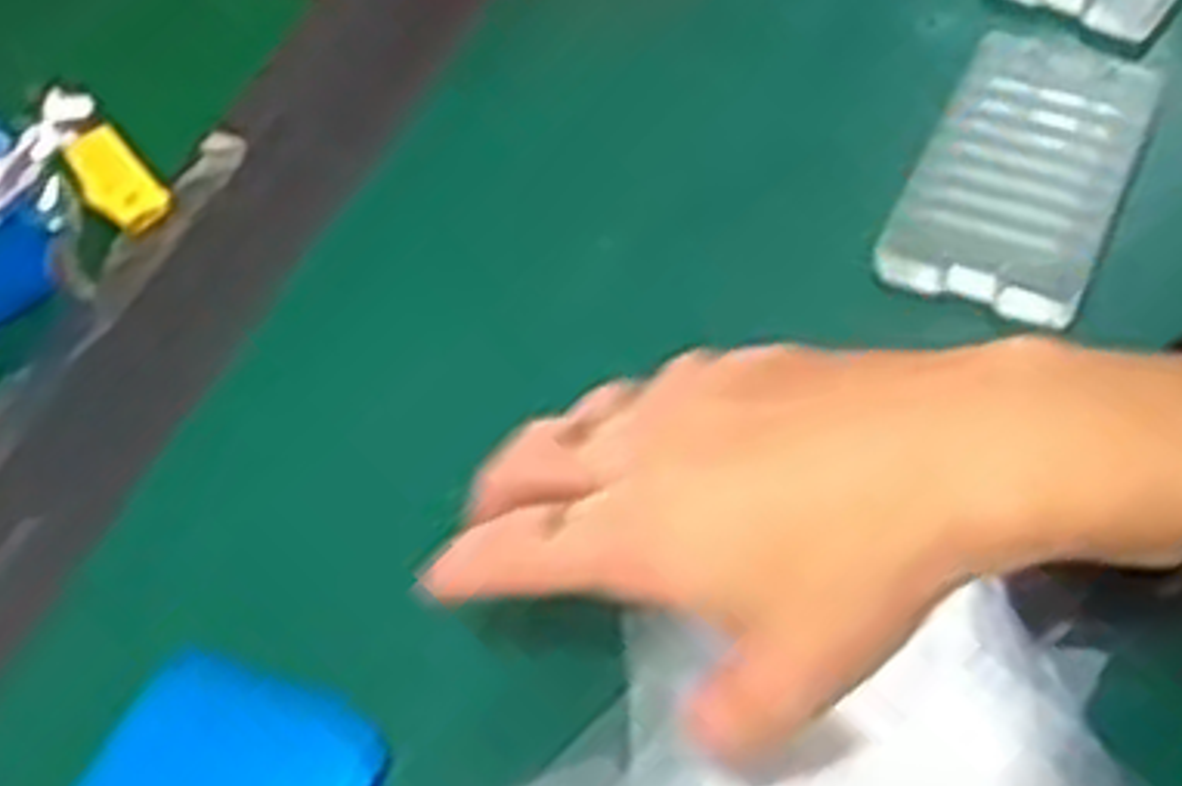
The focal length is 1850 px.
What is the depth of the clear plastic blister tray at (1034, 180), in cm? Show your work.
Edge pixels: (1071, 39), (968, 303)
Actual span ≈ 10.0 cm
Span in pixels = √((1071 − 968)² + (303 − 39)²) = 283 px
Distance from the camera = focal length × actual span / span in pixels = 1850 × 10.0 / 283 = 65.4 cm
